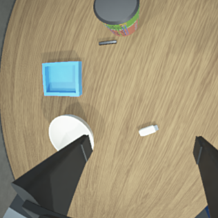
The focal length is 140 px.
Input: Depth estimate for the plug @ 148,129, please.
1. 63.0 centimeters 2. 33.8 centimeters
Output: 2.
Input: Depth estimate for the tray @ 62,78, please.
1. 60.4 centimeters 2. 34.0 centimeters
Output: 2.
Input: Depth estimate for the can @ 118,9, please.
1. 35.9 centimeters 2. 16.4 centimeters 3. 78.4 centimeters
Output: 2.
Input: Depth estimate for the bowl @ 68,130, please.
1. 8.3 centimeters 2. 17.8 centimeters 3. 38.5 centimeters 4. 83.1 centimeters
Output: 3.
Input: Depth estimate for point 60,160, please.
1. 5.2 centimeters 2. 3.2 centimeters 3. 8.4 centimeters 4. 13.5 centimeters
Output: 3.
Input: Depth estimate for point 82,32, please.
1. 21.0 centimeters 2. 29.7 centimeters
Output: 2.
